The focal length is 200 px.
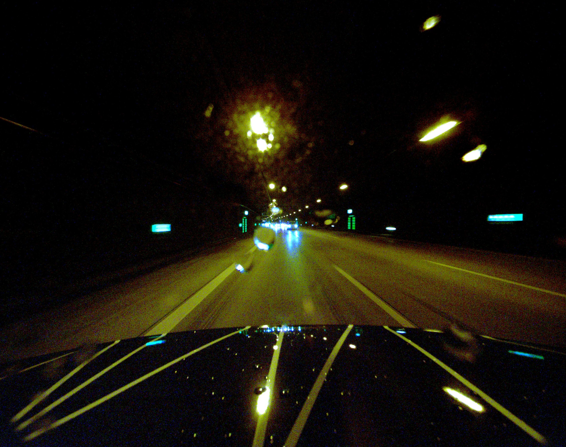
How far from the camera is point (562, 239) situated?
7.49 metres

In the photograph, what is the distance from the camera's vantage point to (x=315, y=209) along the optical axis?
168ft

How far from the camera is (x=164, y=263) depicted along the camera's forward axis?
8.35m

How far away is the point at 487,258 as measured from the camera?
785 centimetres

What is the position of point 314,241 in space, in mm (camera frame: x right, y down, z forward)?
(2619, 1337, 17203)

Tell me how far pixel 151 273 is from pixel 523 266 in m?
12.5

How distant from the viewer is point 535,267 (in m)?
6.37

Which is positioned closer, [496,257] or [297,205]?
[496,257]

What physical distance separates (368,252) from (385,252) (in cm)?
82

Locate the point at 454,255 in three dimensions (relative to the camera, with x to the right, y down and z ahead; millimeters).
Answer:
(7620, 1308, 8895)

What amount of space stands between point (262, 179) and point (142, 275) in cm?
1035

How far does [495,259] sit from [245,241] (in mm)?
16028

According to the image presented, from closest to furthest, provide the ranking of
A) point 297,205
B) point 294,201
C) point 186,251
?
point 186,251 → point 294,201 → point 297,205

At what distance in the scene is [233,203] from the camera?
74.9ft

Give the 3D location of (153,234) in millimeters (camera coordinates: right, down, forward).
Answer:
(-5647, 403, 8619)

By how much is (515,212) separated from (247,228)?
1160 inches

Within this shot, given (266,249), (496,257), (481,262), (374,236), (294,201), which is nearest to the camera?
(481,262)

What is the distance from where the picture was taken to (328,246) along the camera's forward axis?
13.2m

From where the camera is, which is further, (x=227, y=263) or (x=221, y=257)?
(x=221, y=257)

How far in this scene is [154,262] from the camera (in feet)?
28.1

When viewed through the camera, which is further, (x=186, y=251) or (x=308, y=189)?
(x=308, y=189)

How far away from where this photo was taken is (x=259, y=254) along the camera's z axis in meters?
10.8

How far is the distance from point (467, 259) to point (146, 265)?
12785 millimetres
